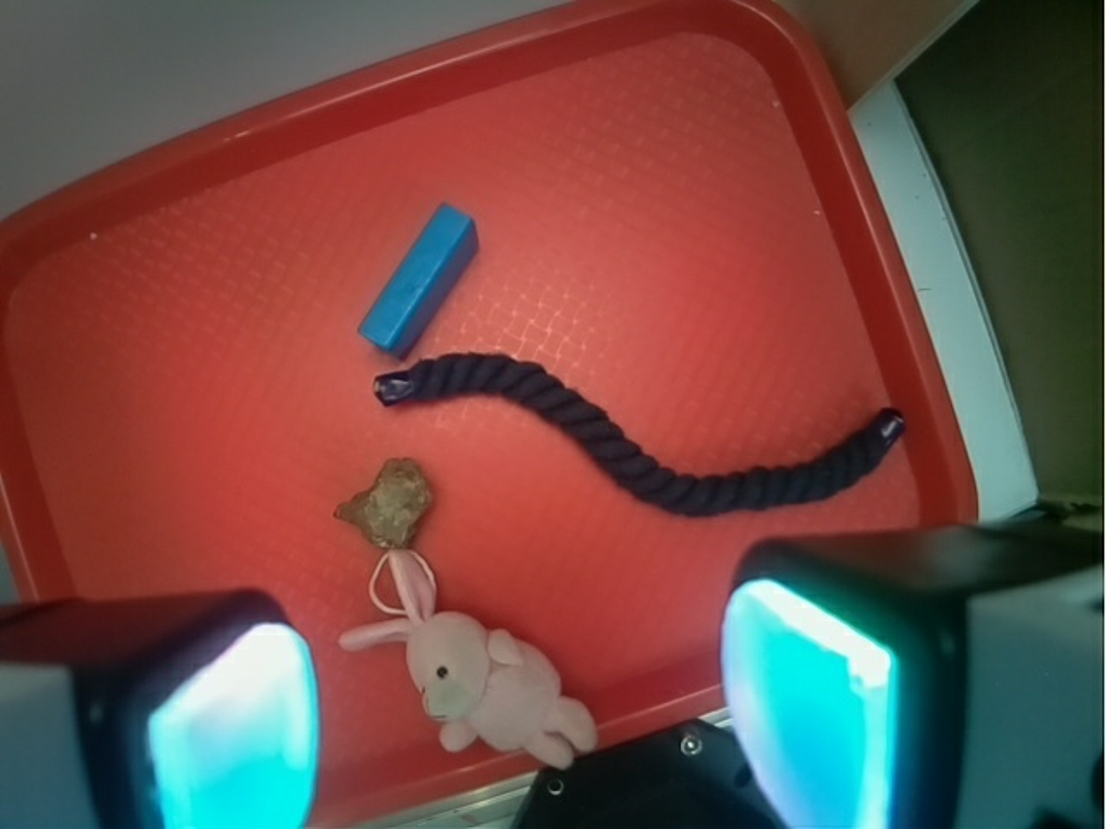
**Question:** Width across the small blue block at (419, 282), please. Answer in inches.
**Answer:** 0.9 in.

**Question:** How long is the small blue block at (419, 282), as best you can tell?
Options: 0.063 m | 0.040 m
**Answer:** 0.063 m

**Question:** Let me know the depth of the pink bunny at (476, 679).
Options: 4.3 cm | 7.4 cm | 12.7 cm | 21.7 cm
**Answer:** 21.7 cm

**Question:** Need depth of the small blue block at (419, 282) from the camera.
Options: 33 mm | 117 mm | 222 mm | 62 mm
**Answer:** 222 mm

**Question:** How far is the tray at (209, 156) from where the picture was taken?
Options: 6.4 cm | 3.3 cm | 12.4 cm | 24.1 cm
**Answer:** 24.1 cm

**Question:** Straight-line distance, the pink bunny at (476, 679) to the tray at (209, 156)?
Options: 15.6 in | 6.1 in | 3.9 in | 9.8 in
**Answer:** 9.8 in

